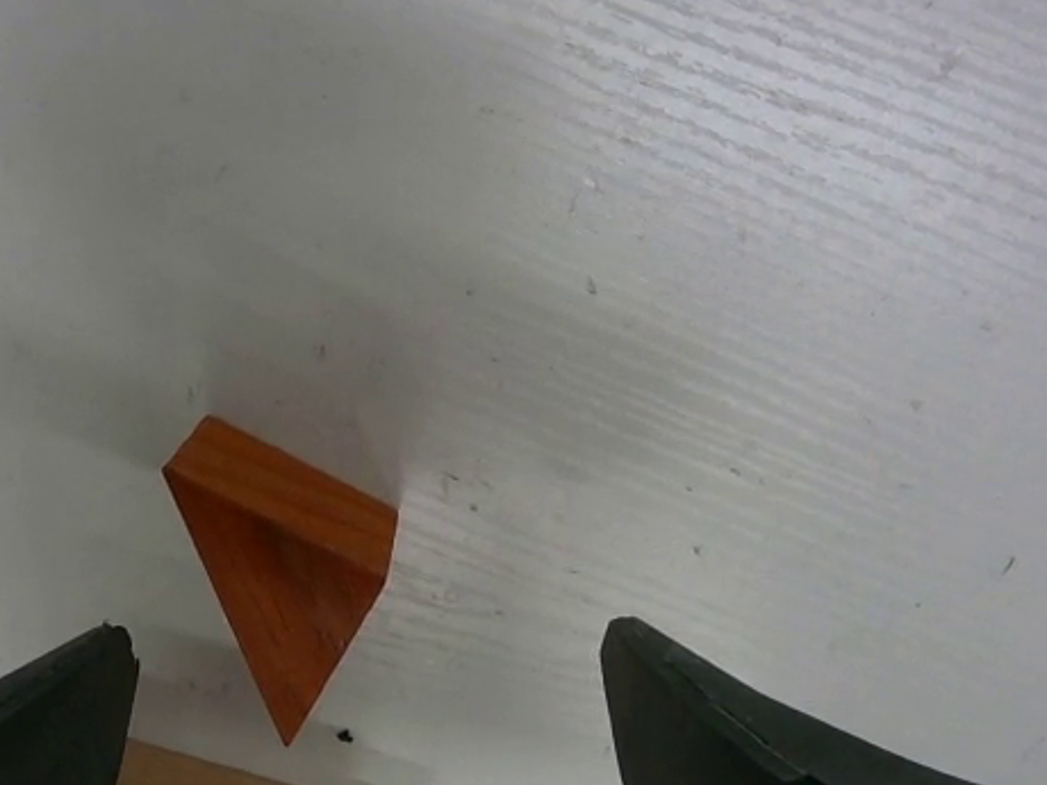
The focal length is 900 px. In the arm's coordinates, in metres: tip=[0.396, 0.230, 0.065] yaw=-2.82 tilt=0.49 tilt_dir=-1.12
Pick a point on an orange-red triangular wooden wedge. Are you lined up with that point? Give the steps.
Orange-red triangular wooden wedge: pixel (294, 547)
Where the gripper would land: (370, 621)
Offset right in the image ≈ -0.012 m
Offset up in the image ≈ 0.015 m
Image right, in the arm's axes = (cos(yaw), sin(yaw)) = (cos(-2.82), sin(-2.82)) = (-0.949, -0.316)
Image up, in the arm's axes = (-sin(yaw), cos(yaw)) = (0.316, -0.949)
Move = offset right × image right + offset up × image up = -0.012 × (-0.949, -0.316) + 0.015 × (0.316, -0.949) = (0.016, -0.010) m
Goal = tip + move = (0.396, 0.230) + (0.016, -0.010) = (0.412, 0.220) m
Distance to move = √(0.016² + (-0.010)²) = 0.019 m
Lined up (within 0.02 m)? 0.019 < 0.02, so yes
